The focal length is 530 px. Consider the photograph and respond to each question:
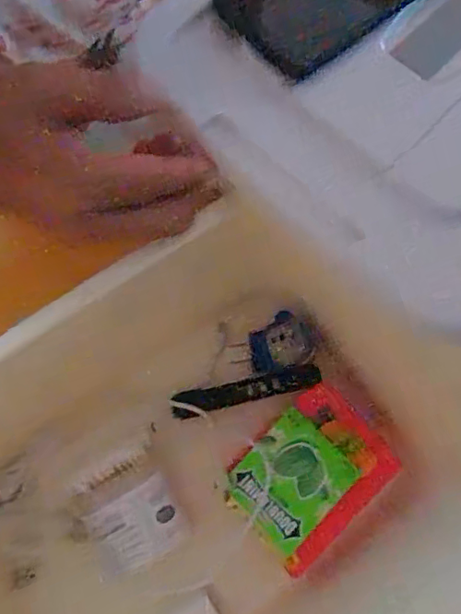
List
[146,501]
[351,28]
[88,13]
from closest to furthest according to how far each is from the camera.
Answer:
[351,28]
[88,13]
[146,501]

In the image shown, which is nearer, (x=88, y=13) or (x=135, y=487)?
(x=88, y=13)

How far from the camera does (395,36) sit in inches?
10.59

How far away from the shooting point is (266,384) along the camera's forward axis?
1.274 feet

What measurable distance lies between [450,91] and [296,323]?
18.5cm

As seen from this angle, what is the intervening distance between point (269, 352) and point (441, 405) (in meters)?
0.130

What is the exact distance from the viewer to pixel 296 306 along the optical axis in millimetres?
387

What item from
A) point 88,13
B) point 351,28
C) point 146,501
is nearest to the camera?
point 351,28

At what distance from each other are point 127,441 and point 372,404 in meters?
0.173

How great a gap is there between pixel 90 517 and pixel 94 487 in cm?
1.9

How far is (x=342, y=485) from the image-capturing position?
0.346 metres

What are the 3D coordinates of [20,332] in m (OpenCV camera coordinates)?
(-0.103, 0.013, 0.263)

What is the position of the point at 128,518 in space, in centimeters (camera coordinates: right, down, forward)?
(-6.6, 13.9, 35.3)

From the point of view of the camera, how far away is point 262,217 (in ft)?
1.323

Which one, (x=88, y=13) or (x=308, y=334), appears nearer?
(x=88, y=13)

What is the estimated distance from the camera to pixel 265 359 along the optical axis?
396 mm

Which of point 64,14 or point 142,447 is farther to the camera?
point 142,447

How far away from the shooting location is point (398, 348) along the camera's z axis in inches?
12.98

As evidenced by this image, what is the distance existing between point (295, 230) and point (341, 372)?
109 millimetres

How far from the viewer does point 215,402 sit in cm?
39.7

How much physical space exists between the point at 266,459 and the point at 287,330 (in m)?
0.094

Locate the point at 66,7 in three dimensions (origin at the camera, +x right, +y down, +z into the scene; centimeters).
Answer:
(-9.5, -17.3, 30.3)

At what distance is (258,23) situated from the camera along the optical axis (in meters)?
0.277
